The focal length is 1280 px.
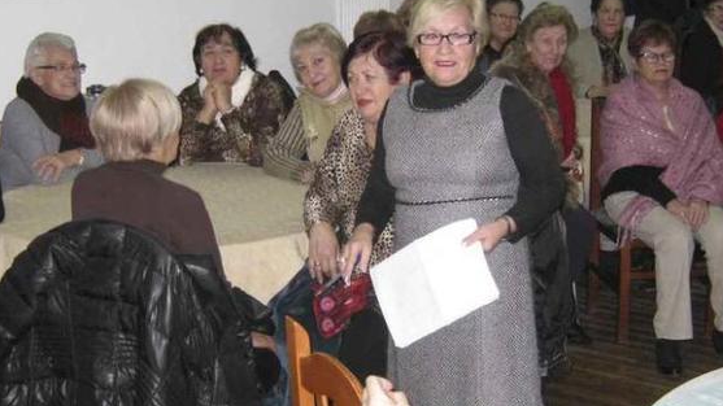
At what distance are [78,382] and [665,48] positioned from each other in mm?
2580

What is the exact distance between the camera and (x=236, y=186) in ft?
13.2

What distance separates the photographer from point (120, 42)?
5.57 meters

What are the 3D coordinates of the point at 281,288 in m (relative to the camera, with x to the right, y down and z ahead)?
(-0.22, 0.23, 3.49)

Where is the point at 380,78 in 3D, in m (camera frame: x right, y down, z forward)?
(0.05, -0.31, 3.15)

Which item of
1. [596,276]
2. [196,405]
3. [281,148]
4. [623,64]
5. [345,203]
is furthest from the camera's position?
[623,64]

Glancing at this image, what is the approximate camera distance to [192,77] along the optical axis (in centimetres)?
592

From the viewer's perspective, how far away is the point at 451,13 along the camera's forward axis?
268 centimetres

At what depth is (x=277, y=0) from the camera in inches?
246

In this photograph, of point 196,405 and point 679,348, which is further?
point 679,348

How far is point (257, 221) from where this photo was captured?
141 inches

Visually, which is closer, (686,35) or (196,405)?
(196,405)

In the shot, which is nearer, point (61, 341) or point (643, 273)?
point (61, 341)

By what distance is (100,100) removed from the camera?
2835 millimetres

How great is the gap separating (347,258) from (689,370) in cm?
199

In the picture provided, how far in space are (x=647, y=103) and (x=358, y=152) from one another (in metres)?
1.57

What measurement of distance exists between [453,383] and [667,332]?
5.91 feet

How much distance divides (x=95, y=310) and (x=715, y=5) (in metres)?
4.84

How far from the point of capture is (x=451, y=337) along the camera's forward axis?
8.91 ft

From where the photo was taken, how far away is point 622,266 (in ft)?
15.2

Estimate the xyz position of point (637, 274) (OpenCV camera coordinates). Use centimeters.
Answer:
(101, 26, 467)

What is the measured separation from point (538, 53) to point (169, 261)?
263 centimetres

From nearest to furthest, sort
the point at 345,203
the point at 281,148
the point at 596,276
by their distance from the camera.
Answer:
the point at 345,203
the point at 281,148
the point at 596,276
